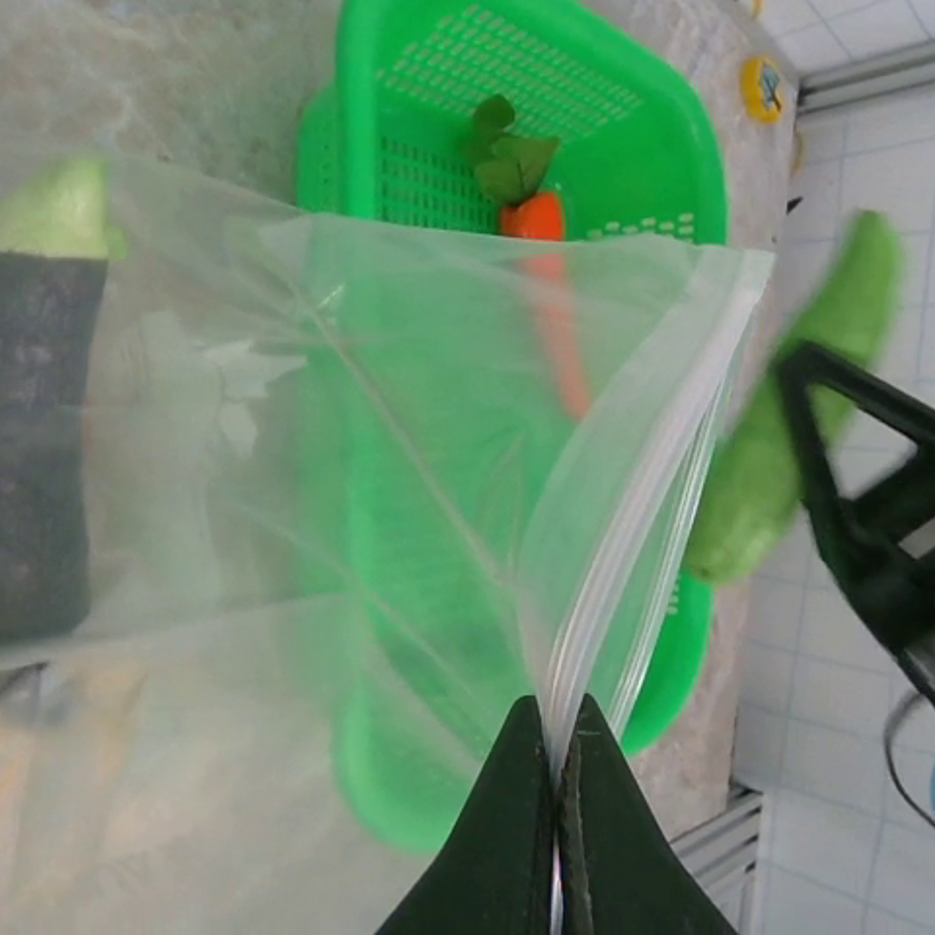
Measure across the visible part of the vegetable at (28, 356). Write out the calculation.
Physical size ~ 17.3 cm
Edge pixels: (4, 641), (44, 173)
Apparent size = sqrt((44 - 4)**2 + (641 - 173)**2) = 470 px
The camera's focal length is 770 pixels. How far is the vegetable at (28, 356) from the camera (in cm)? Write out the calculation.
Distance from the camera = focal length * physical size / apparent size = 770 * 17.3 / 470 = 28.3 cm
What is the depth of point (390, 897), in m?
0.428
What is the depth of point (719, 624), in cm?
69.7
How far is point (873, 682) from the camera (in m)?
0.726
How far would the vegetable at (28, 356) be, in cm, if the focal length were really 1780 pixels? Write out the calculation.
Distance from the camera = focal length * physical size / apparent size = 1780 * 17.3 / 470 = 65.5 cm
